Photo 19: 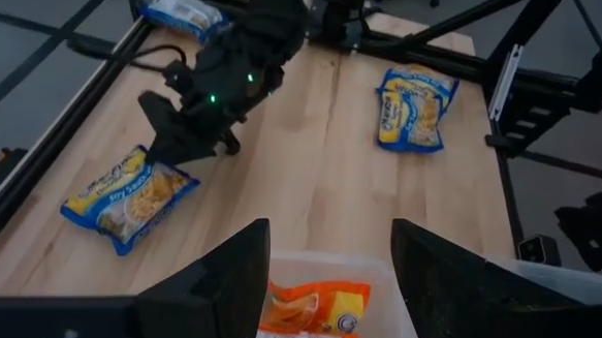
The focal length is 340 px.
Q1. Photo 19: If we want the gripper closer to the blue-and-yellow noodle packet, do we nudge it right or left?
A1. left

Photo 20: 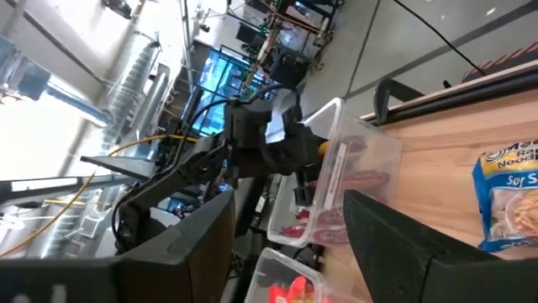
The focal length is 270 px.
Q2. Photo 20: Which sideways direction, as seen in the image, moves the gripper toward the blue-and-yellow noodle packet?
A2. right

